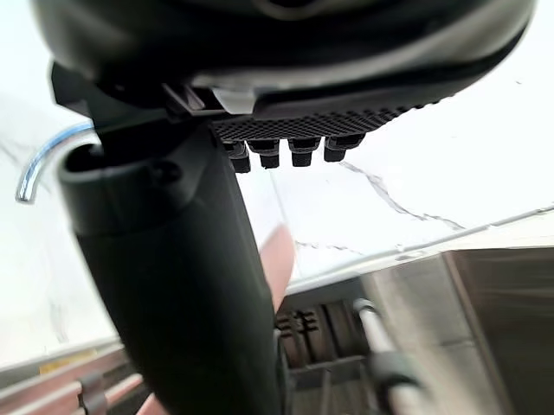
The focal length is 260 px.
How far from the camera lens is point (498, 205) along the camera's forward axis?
13.95 inches

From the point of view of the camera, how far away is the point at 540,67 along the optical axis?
36.9cm

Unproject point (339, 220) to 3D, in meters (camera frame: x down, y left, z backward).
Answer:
(0.016, -0.088, -0.394)

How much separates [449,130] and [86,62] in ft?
1.470

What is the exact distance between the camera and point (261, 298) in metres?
0.069

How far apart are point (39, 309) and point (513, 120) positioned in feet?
2.798

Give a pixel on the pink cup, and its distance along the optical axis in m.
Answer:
(279,260), 0.157 m

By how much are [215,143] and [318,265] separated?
350 mm

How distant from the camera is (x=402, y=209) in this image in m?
0.379

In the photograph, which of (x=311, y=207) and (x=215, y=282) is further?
(x=311, y=207)

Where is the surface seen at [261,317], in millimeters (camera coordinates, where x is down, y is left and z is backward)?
(28, 5, -68)

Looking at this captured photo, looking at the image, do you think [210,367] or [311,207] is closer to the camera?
[210,367]

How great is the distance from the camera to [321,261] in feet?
1.280

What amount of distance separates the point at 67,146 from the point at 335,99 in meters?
0.505

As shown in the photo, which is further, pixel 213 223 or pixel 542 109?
pixel 542 109

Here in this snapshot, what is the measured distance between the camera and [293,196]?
41.6cm

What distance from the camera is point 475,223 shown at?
0.356 m

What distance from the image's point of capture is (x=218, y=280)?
0.057m
